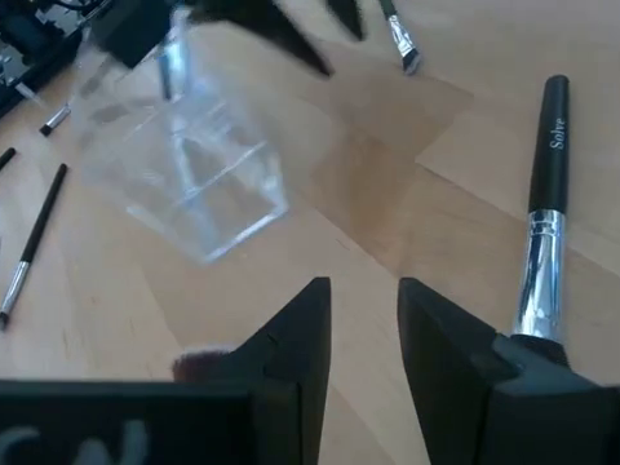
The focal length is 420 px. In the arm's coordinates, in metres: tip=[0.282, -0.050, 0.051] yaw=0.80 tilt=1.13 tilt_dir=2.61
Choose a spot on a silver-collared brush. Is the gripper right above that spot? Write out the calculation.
Silver-collared brush: pixel (544, 213)
Spot straight below the gripper: (429, 377)
Offset right in the picture ≈ 0.053 m
Offset up in the picture ≈ 0.046 m
Picture right, in the arm's axes = (cos(yaw), sin(yaw)) = (cos(0.80), sin(0.80)) = (0.697, 0.717)
Picture up, in the arm's axes = (-sin(yaw), cos(yaw)) = (-0.717, 0.697)
Move = offset right * picture right + offset up * picture up = 0.053 * (0.697, 0.717) + 0.046 * (-0.717, 0.697) = (0.004, 0.070) m
Goal = tip + move = (0.282, -0.050) + (0.004, 0.070) = (0.286, 0.020) m
Distance to move = sqrt(0.004^2 + 0.070^2) = 0.070 m
Lined up (within 0.02 m)? 0.070 >= 0.02, so no
